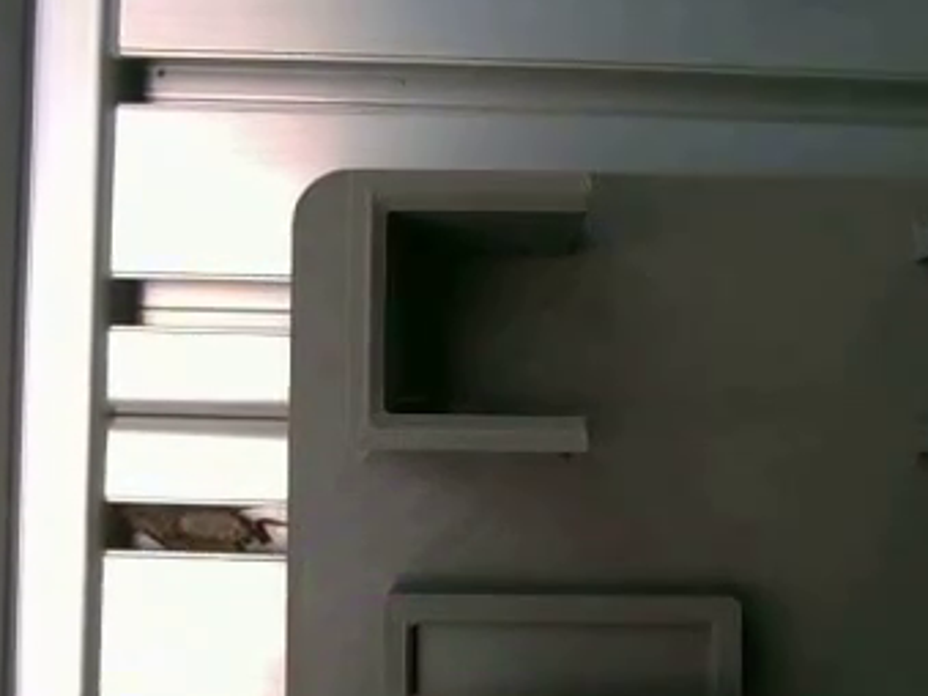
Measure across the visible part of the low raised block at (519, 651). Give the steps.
Real size ~ 5.7 cm
Endpoints: (386, 648), (739, 656)
Size in the image = sqrt((739 - 386)**2 + (656 - 648)**2) = 353 px
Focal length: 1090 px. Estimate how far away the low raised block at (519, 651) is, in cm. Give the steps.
Distance = focal length * real size / size in the image = 1090 * 5.7 / 353 = 17.6 cm
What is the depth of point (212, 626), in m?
0.193
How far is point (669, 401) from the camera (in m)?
0.187
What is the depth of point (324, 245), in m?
0.188
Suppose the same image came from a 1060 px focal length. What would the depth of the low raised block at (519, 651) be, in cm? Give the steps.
Distance = focal length * real size / size in the image = 1060 * 5.7 / 353 = 17.1 cm
